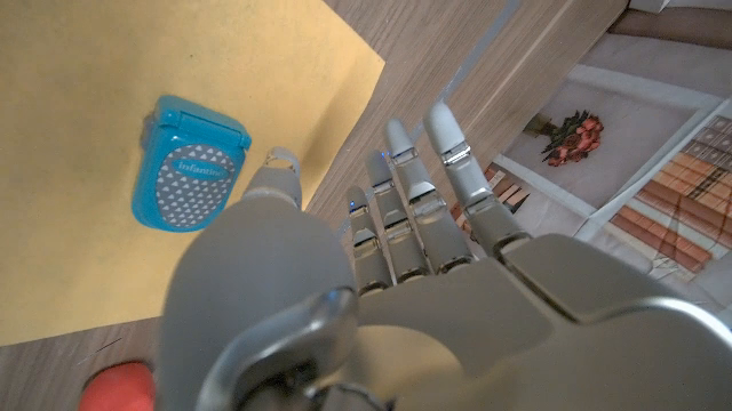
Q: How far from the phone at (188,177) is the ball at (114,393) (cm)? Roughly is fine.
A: 23 cm.
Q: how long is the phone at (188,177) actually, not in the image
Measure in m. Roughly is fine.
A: 0.08 m.
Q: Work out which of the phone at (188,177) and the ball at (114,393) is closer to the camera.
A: The phone.
